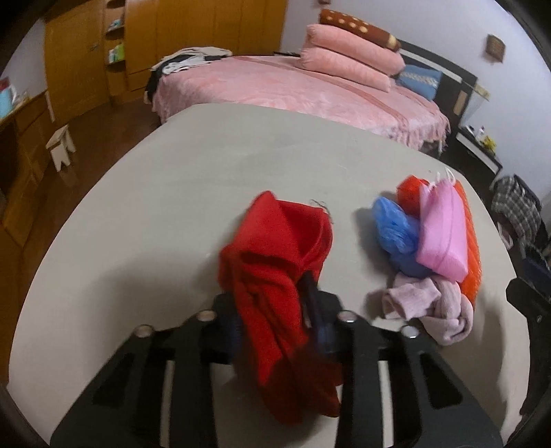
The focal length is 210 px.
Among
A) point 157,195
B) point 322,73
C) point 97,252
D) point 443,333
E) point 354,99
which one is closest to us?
point 443,333

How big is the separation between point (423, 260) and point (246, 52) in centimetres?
344.2

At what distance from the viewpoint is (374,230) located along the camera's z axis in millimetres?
170

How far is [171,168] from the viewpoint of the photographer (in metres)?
0.19

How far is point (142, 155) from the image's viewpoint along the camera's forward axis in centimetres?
20.4

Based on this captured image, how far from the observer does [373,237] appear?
0.16m

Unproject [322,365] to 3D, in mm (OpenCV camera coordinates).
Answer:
(19, 59, 75)

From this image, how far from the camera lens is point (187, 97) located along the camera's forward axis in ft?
2.13

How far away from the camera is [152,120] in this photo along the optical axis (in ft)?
4.80

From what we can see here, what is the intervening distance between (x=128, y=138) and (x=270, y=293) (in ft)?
5.90

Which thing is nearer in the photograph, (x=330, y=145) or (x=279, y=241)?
(x=279, y=241)

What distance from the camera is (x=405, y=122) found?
717 mm

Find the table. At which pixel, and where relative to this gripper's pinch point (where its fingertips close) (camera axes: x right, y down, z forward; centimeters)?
(172,193), offset (-9.2, -6.4, 3.9)

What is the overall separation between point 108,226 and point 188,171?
0.308 feet

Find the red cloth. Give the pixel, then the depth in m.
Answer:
[276,262], 0.104 m

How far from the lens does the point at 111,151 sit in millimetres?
1135

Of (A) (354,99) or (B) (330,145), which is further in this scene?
(A) (354,99)

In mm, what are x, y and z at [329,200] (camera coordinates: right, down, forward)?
(47, -23, 186)

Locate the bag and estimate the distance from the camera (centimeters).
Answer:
(393, 227), 13.4 centimeters
